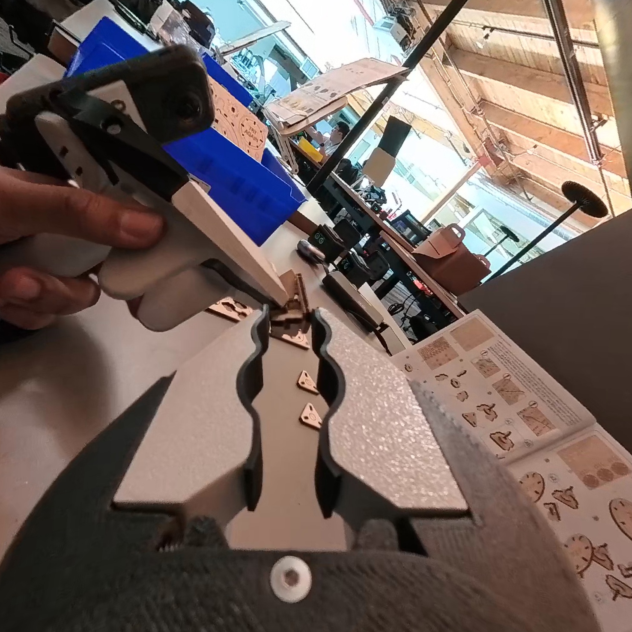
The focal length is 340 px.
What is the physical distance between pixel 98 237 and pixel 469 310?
0.447 m

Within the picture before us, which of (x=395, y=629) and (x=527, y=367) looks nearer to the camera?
(x=395, y=629)

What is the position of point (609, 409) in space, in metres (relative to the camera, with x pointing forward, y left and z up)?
(0.352, -0.284, -0.093)

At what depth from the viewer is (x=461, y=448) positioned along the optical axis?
0.246ft

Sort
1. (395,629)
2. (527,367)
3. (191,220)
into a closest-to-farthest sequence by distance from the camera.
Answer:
(395,629) < (191,220) < (527,367)

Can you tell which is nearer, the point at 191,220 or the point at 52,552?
the point at 52,552

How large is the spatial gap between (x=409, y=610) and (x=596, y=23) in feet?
11.890

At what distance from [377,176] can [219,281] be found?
9.591 ft

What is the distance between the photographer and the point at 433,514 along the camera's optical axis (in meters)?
0.062

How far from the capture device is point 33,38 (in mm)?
1514

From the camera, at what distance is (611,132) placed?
462.8cm

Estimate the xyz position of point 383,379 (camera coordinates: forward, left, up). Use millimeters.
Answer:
(94, -18, -18)

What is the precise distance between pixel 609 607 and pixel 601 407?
16.9 cm

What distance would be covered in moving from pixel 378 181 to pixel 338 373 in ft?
9.795

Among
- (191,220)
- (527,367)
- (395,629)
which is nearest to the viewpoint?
(395,629)

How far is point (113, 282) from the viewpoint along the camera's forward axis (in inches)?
5.46

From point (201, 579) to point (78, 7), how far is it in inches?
90.79

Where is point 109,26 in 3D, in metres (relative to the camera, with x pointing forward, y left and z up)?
(0.460, 0.270, 0.374)

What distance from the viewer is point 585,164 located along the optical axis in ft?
17.261

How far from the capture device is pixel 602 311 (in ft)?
1.364

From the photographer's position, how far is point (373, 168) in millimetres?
2890

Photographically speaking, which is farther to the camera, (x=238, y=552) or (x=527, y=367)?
(x=527, y=367)

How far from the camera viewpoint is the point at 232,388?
88 mm
